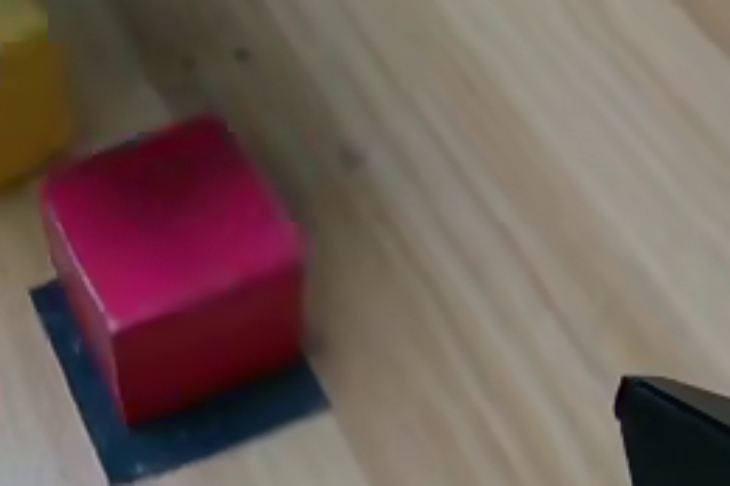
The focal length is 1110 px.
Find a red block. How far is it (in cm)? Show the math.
Position in the image: (175, 245)
Edges: (133, 142), (233, 387)
Size in the image = √((233 - 133)² + (387 - 142)²) = 265 px
Physical size ≈ 5.4 cm
Distance from the camera = focal length × physical size / size in the image = 1110 × 5.4 / 265 = 22.6 cm
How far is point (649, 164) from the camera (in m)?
0.267
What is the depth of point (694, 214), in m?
0.259
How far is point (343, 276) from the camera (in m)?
0.253
